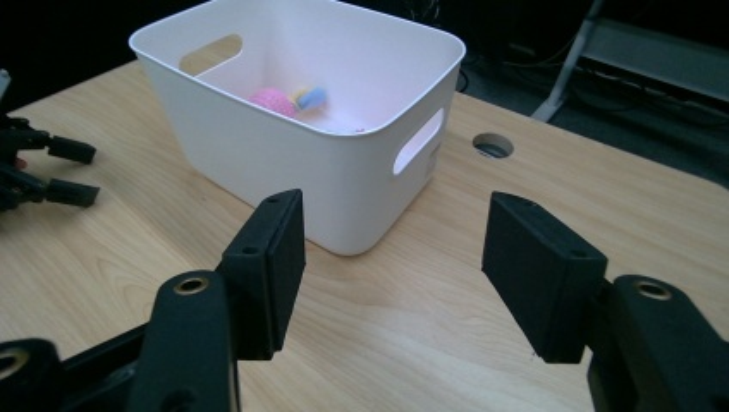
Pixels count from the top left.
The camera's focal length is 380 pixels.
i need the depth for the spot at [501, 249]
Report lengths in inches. ~3.7 inches
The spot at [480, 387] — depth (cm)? ~27.0 centimeters
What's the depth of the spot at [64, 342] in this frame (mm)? ~290 millimeters
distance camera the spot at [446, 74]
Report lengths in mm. ~279 millimeters
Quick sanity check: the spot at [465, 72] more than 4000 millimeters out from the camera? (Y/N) N
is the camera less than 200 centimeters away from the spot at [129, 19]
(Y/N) Y
